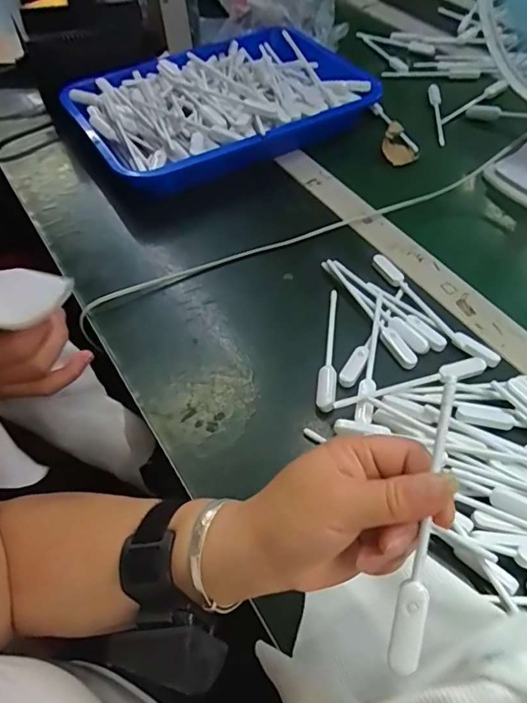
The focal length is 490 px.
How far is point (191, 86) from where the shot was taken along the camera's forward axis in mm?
674

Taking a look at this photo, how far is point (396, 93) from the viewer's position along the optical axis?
782mm

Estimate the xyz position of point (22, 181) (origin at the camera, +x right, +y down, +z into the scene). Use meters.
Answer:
(-0.306, -0.211, 0.677)

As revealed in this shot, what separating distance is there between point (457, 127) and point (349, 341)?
440 millimetres

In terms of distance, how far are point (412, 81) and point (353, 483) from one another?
29.85 inches

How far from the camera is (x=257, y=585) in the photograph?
0.247m

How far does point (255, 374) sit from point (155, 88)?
1.539 ft

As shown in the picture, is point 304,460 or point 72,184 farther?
point 72,184

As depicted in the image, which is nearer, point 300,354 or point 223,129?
point 300,354

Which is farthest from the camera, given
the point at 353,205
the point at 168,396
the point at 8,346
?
the point at 353,205

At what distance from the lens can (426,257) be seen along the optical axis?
0.531 metres

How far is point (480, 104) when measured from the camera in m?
0.734

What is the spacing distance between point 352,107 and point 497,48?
17.0cm

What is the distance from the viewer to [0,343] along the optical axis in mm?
332

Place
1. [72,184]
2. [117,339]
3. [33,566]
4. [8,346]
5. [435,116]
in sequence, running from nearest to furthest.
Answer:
[33,566]
[8,346]
[117,339]
[72,184]
[435,116]

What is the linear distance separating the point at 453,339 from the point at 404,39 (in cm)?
66.3

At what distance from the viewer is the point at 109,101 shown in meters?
0.687

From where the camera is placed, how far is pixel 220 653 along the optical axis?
0.251 metres

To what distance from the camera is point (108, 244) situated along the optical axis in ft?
1.910

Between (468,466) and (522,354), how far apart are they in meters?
0.144

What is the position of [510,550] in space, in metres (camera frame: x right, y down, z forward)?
(0.166, 0.134, 0.308)

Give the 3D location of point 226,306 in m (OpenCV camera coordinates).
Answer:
(-0.035, -0.041, 0.496)

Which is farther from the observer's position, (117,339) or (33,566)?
(117,339)
